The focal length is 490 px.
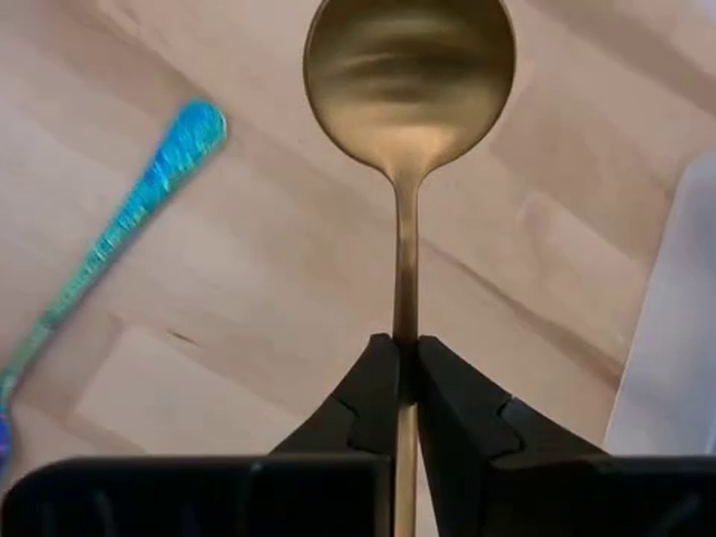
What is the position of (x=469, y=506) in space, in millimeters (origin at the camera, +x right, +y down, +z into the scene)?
(17, 36, 72)

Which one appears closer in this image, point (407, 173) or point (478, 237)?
point (407, 173)

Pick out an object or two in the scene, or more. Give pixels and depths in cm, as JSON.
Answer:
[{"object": "tabletop", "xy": [266, 255], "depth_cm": 19.8}, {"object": "gold spoon", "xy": [406, 90], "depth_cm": 9.5}]

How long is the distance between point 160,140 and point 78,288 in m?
0.065

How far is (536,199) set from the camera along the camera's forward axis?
0.212 metres

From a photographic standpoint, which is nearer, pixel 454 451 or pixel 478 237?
pixel 454 451

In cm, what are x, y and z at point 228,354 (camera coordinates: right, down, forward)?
(-5.2, 3.5, 19.7)

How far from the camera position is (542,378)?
8.42 inches

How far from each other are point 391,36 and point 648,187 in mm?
178

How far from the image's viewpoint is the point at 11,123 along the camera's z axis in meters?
0.184

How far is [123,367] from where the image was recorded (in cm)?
19.1

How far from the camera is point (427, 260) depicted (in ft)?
0.676

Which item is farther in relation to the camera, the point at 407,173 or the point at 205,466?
the point at 407,173

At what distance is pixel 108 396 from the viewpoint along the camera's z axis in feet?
0.626

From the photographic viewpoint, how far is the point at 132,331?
0.192 meters

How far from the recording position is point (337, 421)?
0.217 ft

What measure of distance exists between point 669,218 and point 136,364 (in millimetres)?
240
